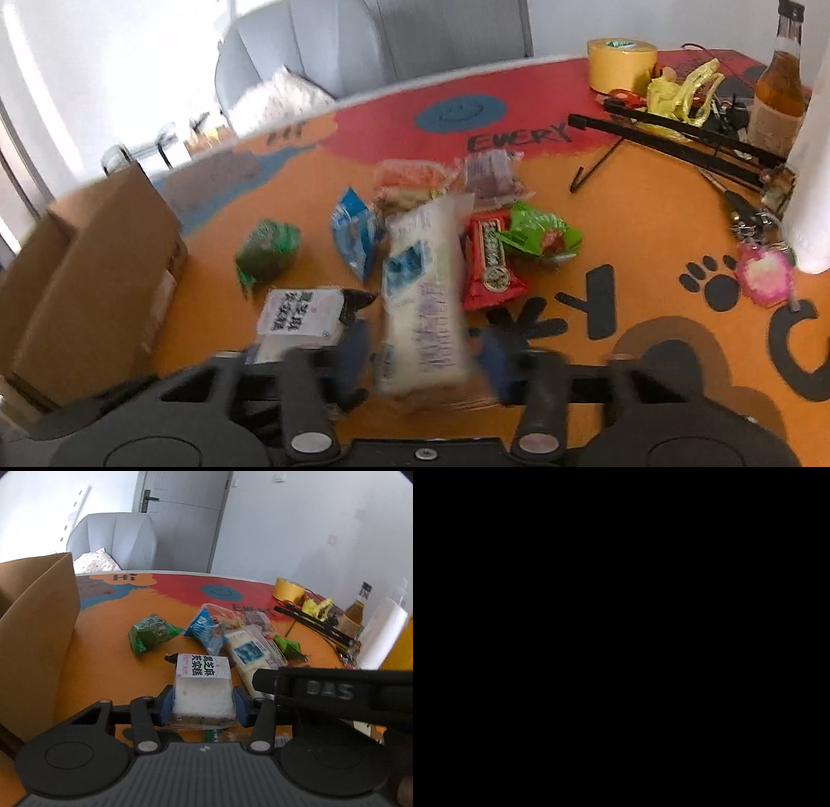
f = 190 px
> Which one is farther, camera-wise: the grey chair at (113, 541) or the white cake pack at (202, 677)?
The grey chair.
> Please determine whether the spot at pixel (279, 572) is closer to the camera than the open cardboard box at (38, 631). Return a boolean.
False
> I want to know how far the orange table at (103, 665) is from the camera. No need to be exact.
7 in.
